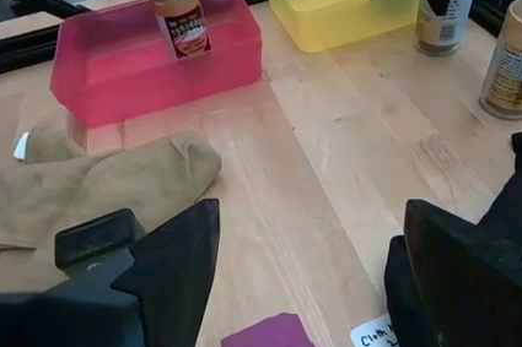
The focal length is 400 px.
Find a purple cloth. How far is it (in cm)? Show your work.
Pixel: (274, 343)
Endpoints: (226, 338), (307, 338)
Apparent span = 307 - 226 = 81 px
True span ≈ 5.8 cm
Depth = focal length · true span / apparent span = 400 · 5.8 / 81 = 28.6 cm
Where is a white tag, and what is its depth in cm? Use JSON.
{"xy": [375, 340], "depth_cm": 29.1}
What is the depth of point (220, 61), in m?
0.477
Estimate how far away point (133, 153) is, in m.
0.394
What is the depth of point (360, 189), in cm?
38.5
